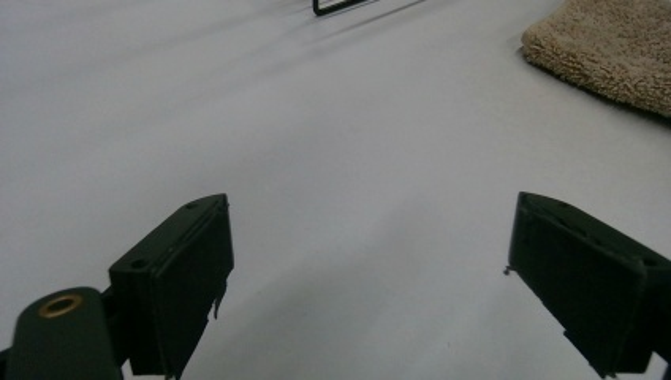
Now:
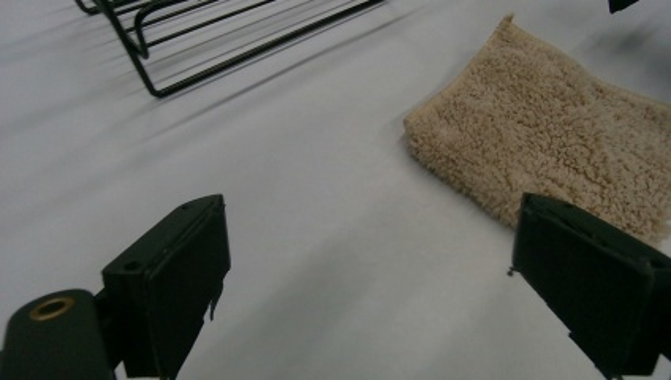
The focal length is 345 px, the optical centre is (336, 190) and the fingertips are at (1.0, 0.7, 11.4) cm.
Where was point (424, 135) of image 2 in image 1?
[547, 38]
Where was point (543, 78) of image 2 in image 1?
[637, 3]
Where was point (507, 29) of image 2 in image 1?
out of view
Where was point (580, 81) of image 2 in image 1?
[670, 6]
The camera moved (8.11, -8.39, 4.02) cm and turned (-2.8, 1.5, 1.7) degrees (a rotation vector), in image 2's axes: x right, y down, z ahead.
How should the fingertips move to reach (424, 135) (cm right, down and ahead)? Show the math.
Same point in image 1: (547, 38)
Lens distortion: small
Corrected for the turn = (547, 38) rotated by (2.8, -1.5, -1.7) degrees = (535, 14)
Disparity in y = 14 - 135 = -121 px
Pixels from centre = 14 - 190 = -176 px
Depth = (focal length * move down - pixels from centre * move ahead) / disparity = (345 * (-8.39) - (-176) * 4.02) / (-121) = (-2894.55 - (-707.52)) / (-121) = -2187.03 / (-121) = 18.1 cm
Right of the camera = (x - centre x) * depth / focal length = (424 - 336) * 18.1 / 345 = 4.6 cm
Down from the camera = (y - centre y) * depth / focal length = (135 - 190) * 18.1 / 345 = -2.9 cm
Offset = (right, down, depth) - fingertips = (4.6, -2.9, 18.1) - (1.0, 0.7, 11.4) = (3.6, -3.6, 6.7) cm
If I closed now, would that point be between the fingertips? no
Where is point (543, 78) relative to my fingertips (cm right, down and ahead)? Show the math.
Same point in image 1: (637, 3)
Lens distortion: small
Corrected for the turn = (637, 3) rotated by (2.8, -1.5, -1.7) degrees = (624, -24)
Disparity in y = -24 - 78 = -102 px
Pixels from centre = -24 - 190 = -214 px
Depth = (focal length * move down - pixels from centre * move ahead) / disparity = (345 * (-8.39) - (-214) * 4.02) / (-102) = (-2894.55 - (-860.28)) / (-102) = -2034.27 / (-102) = 19.9 cm
Right of the camera ≈ 12.1 cm
Down from the camera ≈ -6.5 cm
Offset = (right, down, depth) - fingertips = (12.1, -6.5, 19.9) - (1.0, 0.7, 11.4) = (11.1, -7.2, 8.5) cm
If I closed now, would that point be between the fingertips? no
